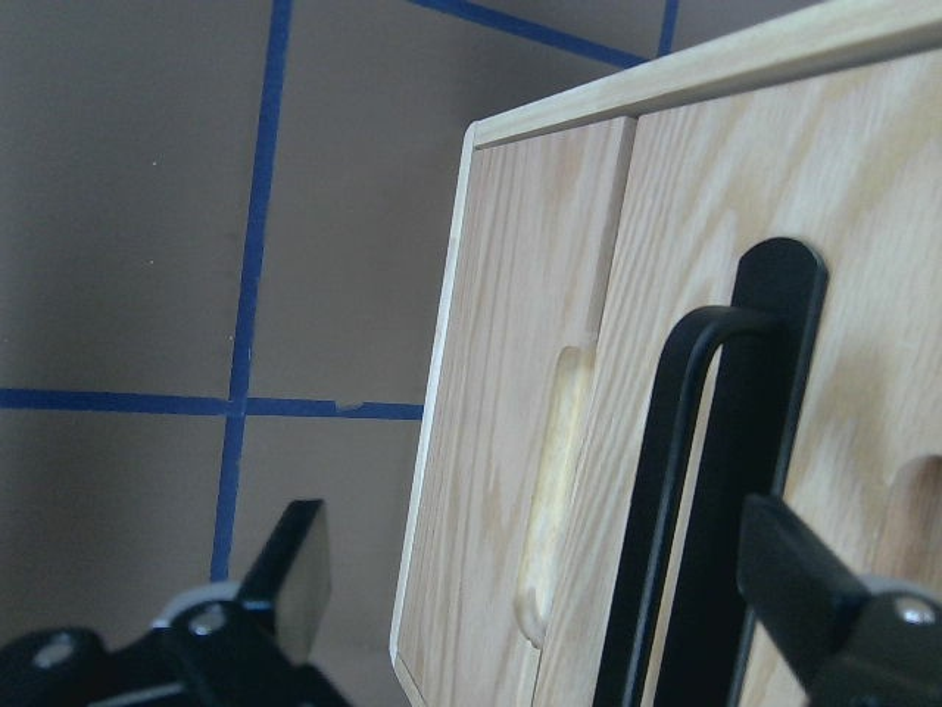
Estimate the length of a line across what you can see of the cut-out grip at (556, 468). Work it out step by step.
Physical span: about 12.5 cm
Edge pixels: (526, 637), (579, 347)
Span in the image = sqrt((579 - 526)^2 + (637 - 347)^2) = 295 px
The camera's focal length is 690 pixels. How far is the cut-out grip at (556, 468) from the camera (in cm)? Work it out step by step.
Distance = focal length * physical span / span in the image = 690 * 12.5 / 295 = 29.2 cm
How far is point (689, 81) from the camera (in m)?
0.230
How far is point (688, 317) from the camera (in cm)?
18.7
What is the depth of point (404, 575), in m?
0.430
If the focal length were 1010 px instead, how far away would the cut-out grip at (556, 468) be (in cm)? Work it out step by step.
Distance = focal length * physical span / span in the image = 1010 * 12.5 / 295 = 42.8 cm
